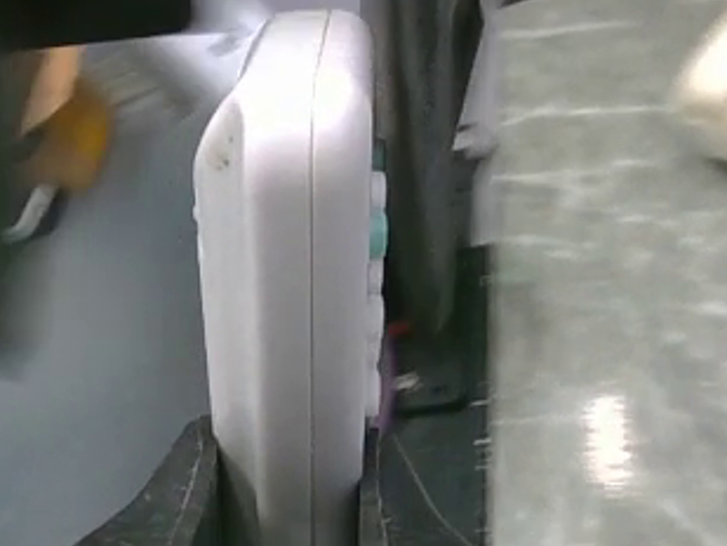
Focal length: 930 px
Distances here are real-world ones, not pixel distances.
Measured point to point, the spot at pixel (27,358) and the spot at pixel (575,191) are 18.2 inches apart.
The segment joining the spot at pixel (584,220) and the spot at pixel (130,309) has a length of 14.2 inches.
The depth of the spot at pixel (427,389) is 21.7 inches.
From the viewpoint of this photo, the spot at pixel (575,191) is 23.5 inches away.
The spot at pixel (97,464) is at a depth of 25.7 inches.
